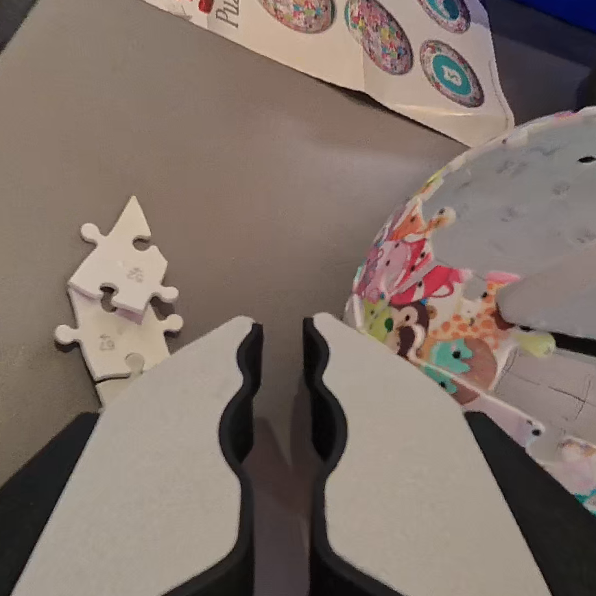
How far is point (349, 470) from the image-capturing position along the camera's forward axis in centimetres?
8.1

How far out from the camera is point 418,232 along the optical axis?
13.8 centimetres

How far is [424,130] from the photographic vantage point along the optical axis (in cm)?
29.1

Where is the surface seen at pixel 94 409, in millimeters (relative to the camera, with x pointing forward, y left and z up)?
(156, 59, -34)

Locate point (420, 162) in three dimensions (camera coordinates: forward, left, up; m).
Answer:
(0.279, -0.060, 0.063)

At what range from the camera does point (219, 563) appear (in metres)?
0.07

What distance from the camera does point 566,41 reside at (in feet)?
1.37

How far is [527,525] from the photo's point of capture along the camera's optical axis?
0.07m

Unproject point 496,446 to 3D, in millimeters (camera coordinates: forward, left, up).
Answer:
(86, -32, -24)

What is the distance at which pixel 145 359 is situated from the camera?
166mm

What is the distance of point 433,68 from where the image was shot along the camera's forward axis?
0.32 meters

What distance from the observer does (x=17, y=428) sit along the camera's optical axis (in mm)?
144
